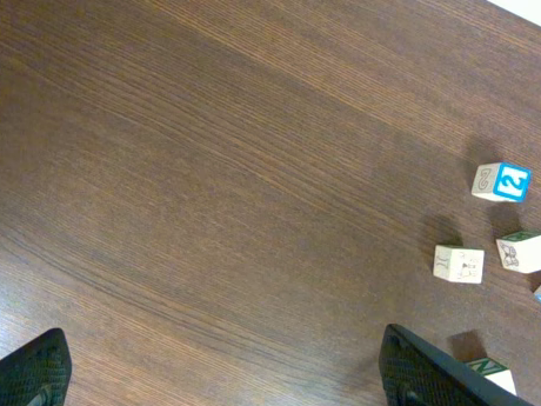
the green-printed block at (521,235) depth along approach from the gripper tips (m): 0.243
the green-printed block at (521,235) side relative to gripper (left/right): right
